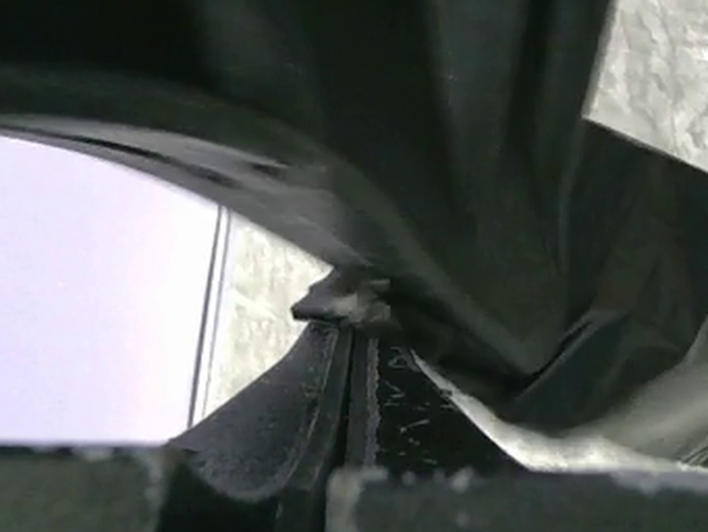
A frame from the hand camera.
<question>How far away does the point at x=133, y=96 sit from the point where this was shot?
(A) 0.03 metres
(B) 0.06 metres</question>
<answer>(B)</answer>
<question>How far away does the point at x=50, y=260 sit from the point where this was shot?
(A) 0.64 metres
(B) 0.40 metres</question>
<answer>(A)</answer>
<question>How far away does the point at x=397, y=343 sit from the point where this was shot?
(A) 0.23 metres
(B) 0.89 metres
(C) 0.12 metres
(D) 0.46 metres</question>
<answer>(C)</answer>
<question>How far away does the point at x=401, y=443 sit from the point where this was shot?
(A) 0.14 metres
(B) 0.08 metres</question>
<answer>(B)</answer>
